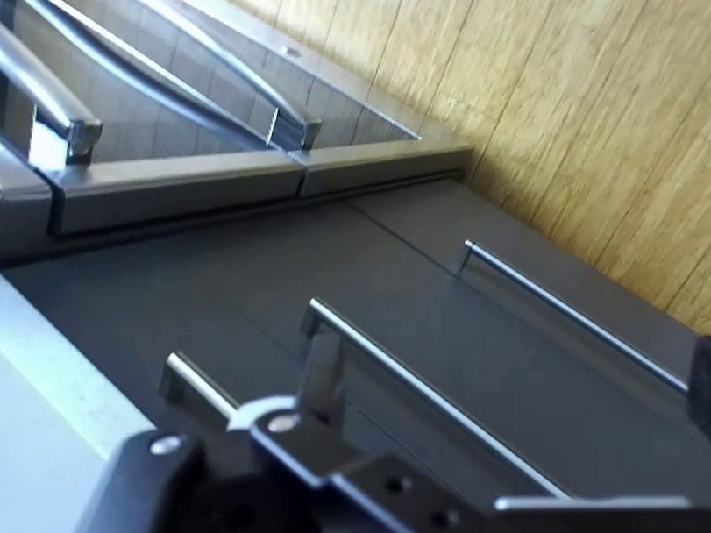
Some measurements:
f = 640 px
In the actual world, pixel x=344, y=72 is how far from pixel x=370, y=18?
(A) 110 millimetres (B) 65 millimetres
(A)

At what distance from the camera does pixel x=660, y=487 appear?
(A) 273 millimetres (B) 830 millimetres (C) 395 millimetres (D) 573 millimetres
(D)

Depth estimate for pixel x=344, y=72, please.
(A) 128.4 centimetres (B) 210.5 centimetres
(A)

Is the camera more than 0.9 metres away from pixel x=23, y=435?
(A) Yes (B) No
(B)

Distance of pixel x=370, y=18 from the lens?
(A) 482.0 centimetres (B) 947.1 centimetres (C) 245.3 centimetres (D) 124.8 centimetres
(D)

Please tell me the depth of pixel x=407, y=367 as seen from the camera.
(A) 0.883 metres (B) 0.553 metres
(B)

